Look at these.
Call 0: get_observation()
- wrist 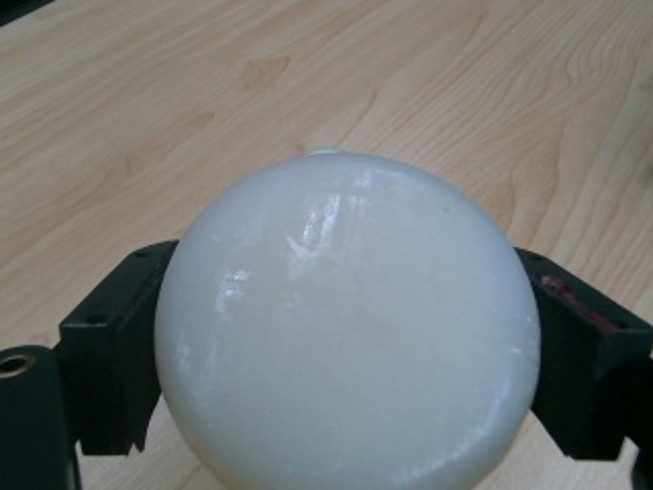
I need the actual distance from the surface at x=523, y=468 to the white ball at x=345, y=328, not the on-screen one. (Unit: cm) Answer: 16.1
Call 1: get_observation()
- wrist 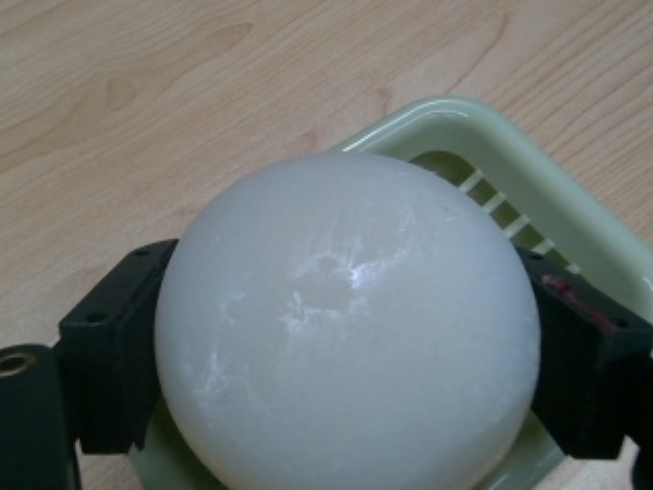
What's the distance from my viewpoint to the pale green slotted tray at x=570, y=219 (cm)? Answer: 11.6
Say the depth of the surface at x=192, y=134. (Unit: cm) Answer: 15.2
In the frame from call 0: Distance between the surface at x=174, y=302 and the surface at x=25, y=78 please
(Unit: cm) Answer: 29.8
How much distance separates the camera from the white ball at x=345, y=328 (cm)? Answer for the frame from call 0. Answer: 6.8
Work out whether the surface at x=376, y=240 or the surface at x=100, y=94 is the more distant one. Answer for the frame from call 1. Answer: surface at x=100, y=94
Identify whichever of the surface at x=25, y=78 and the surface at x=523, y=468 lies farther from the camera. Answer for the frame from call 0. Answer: surface at x=25, y=78
